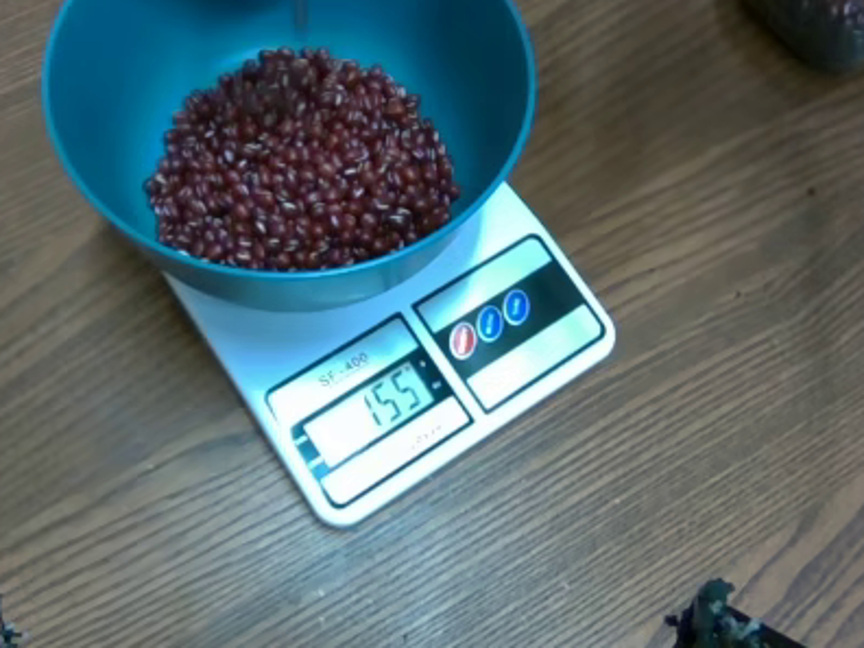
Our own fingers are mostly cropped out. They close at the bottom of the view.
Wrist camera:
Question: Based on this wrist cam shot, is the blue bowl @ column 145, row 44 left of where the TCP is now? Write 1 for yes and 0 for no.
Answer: 1

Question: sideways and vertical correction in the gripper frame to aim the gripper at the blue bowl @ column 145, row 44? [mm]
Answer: left by 82 mm; up by 70 mm

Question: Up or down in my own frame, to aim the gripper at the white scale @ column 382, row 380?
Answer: down

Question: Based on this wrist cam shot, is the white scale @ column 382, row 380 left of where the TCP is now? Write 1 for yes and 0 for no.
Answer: 0

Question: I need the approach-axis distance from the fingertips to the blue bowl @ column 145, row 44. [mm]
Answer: 240 mm

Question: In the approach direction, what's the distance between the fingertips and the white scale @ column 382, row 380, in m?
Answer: 0.191 m

